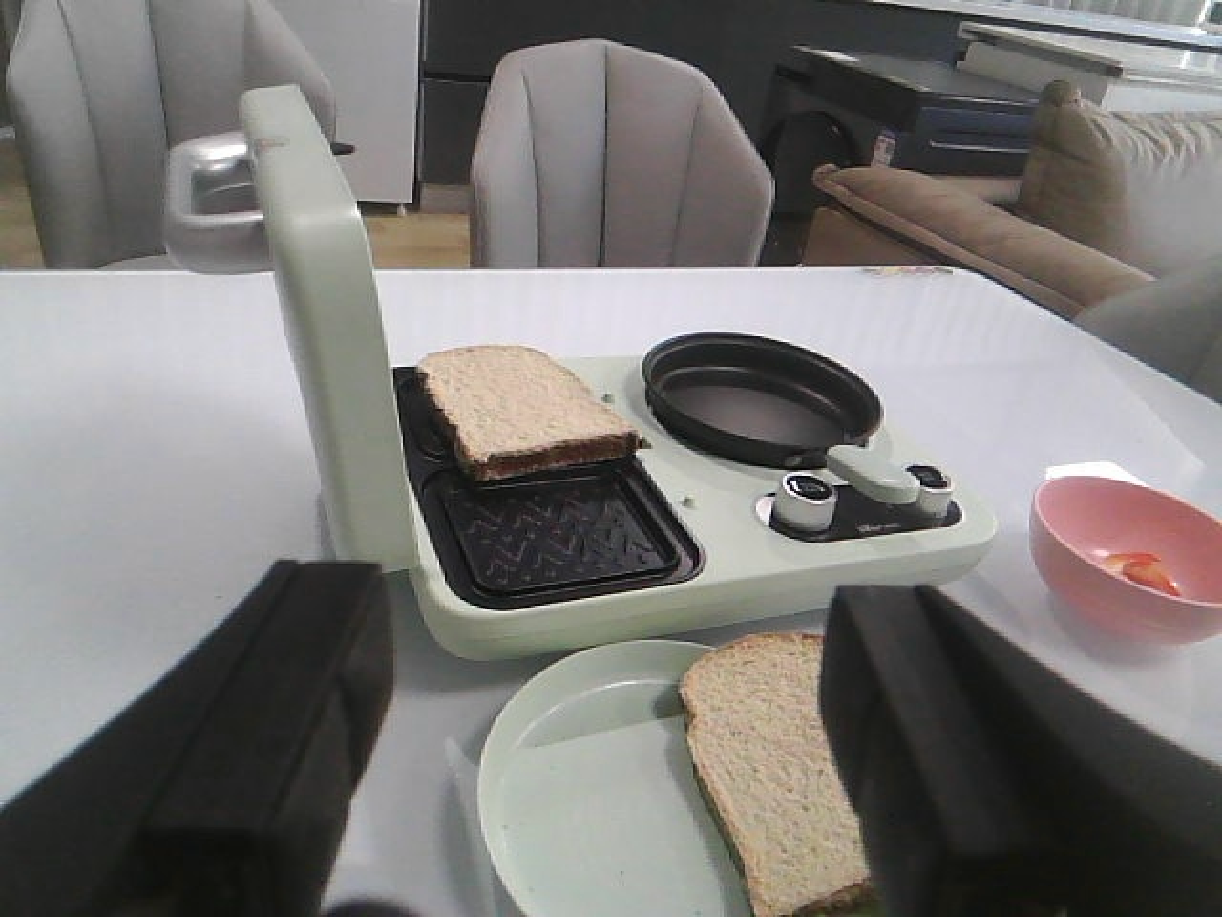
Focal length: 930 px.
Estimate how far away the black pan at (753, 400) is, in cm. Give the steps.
Physical span ≈ 15.8 cm
Edges: (641, 371), (875, 430)
Span in the image = √((875 - 641)² + (430 - 371)²) = 241 px
Depth = focal length · physical span / span in the image = 930 · 15.8 / 241 = 61.0 cm
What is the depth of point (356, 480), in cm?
36.3
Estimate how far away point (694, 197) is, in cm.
148.4
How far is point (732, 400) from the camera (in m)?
0.666
